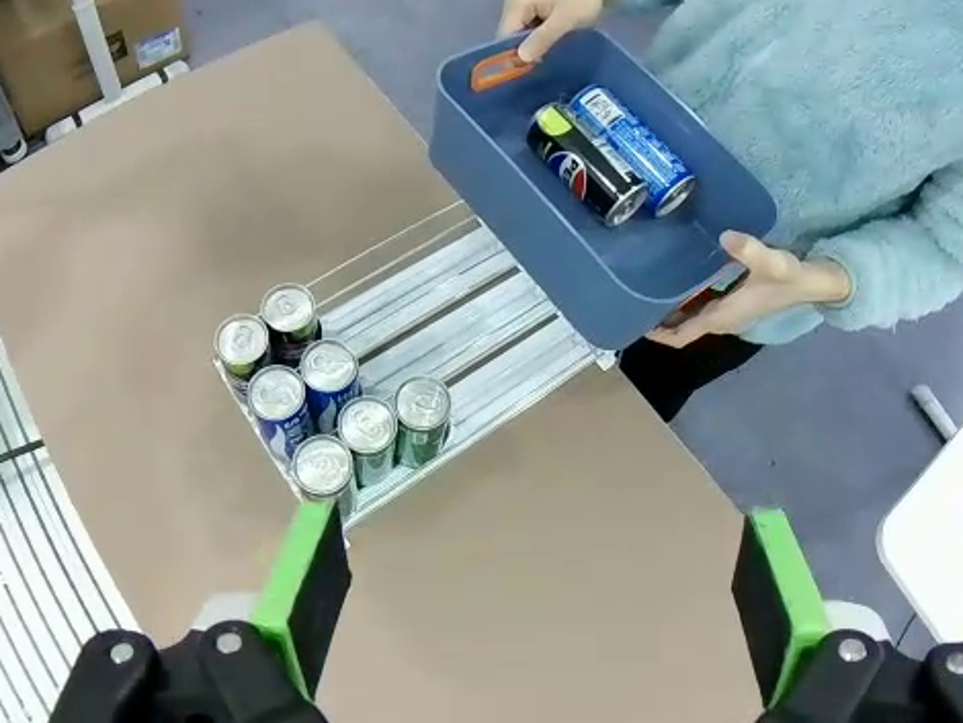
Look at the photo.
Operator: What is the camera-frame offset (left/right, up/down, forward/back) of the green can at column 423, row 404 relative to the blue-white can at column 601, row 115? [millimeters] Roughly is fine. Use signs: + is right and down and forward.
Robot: -158, 259, -7
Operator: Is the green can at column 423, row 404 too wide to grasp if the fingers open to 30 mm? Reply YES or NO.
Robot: YES.
